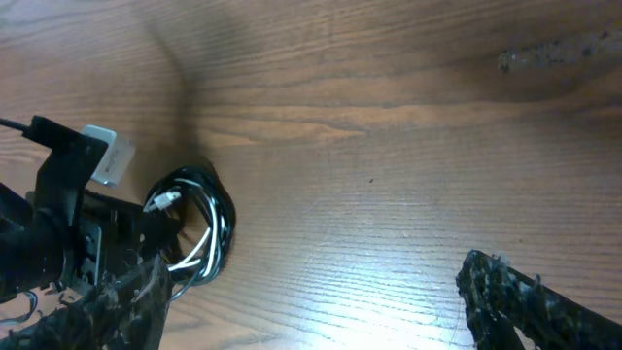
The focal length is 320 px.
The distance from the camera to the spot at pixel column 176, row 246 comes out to 345 millimeters.
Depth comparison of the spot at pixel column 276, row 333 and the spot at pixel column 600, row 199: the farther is the spot at pixel column 276, row 333.
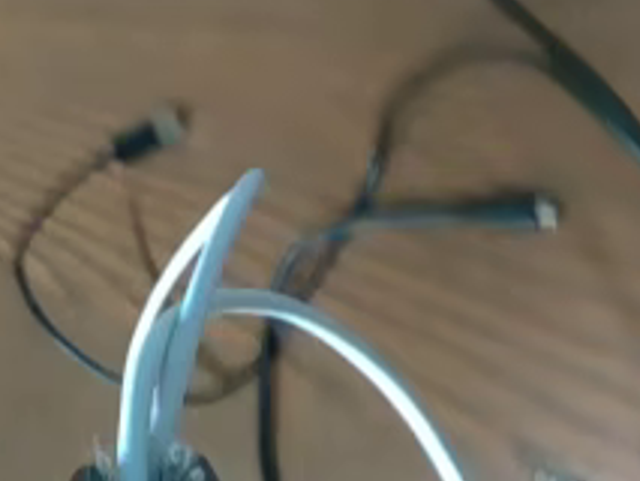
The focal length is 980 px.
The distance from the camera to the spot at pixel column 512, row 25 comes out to 362 millimeters.
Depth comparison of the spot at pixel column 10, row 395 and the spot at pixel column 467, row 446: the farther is the spot at pixel column 10, row 395.
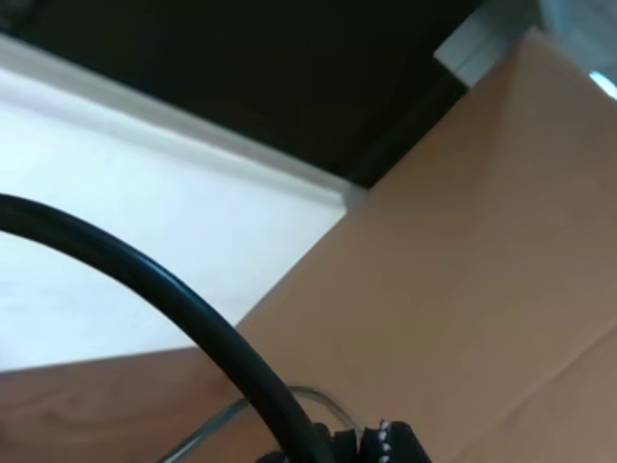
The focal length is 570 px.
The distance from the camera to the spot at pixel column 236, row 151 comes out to 694 millimeters.
